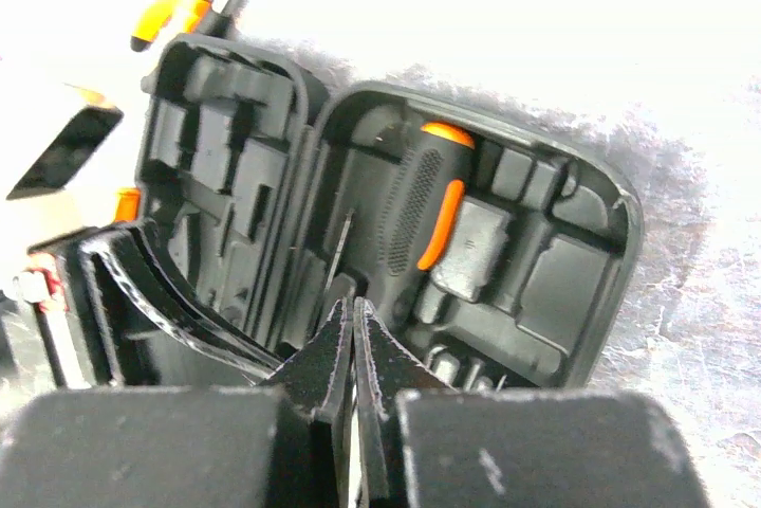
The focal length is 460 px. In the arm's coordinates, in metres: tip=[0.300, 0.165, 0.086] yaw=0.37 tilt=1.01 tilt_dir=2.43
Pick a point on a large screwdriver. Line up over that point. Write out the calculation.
Large screwdriver: pixel (424, 200)
Spot straight below the gripper: (429, 293)
Error right in the image ≈ 0.004 m
Error up in the image ≈ 0.037 m
Image right, in the arm's axes = (cos(yaw), sin(yaw)) = (cos(0.37), sin(0.37)) = (0.932, 0.362)
Image up, in the arm's axes = (-sin(yaw), cos(yaw)) = (-0.362, 0.932)
Move = error right * image right + error up * image up = 0.004 * (0.932, 0.362) + 0.037 * (-0.362, 0.932) = (-0.010, 0.036) m
New position = tip + move = (0.300, 0.165) + (-0.010, 0.036) = (0.290, 0.201) m
Length of the move = sqrt((-0.010)^2 + 0.036^2) = 0.037 m
Lined up to begin with (within 0.02 m)? 0.037 >= 0.02, so no
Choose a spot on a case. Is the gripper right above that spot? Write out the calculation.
Case: pixel (286, 211)
Spot straight below the gripper: (429, 293)
Error right in the image ≈ -0.075 m
Error up in the image ≈ 0.037 m
Image right, in the arm's axes = (cos(yaw), sin(yaw)) = (cos(0.37), sin(0.37)) = (0.932, 0.362)
Image up, in the arm's axes = (-sin(yaw), cos(yaw)) = (-0.362, 0.932)
Move = error right * image right + error up * image up = -0.075 * (0.932, 0.362) + 0.037 * (-0.362, 0.932) = (-0.083, 0.007) m
New position = tip + move = (0.300, 0.165) + (-0.083, 0.007) = (0.217, 0.172) m
Length of the move = sqrt((-0.083)^2 + 0.007^2) = 0.083 m
Lined up (within 0.02 m)? 0.083 >= 0.02, so no
